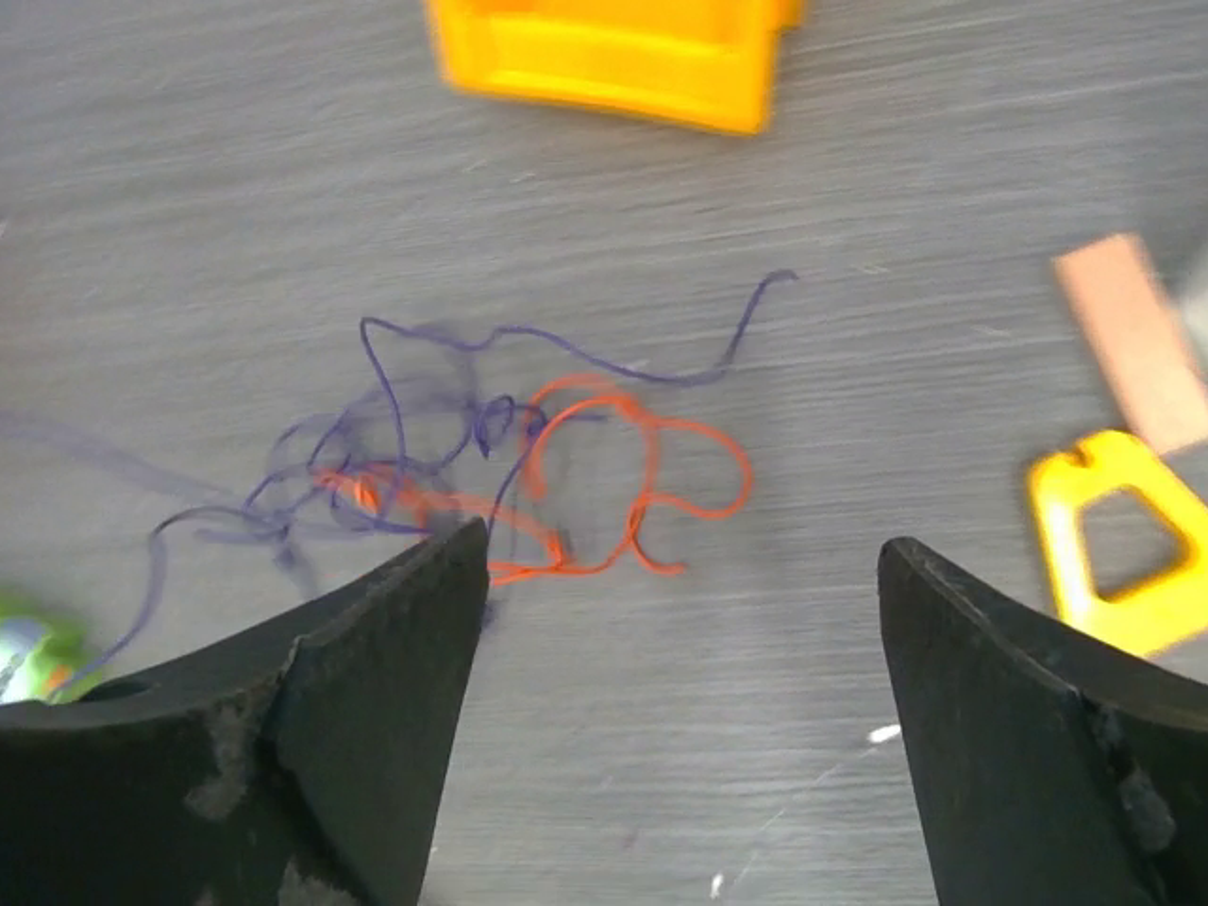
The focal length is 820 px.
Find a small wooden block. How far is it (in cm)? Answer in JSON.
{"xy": [1122, 306], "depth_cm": 27.6}
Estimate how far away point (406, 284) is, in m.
0.33
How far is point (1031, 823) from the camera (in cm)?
8.3
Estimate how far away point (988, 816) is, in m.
0.10
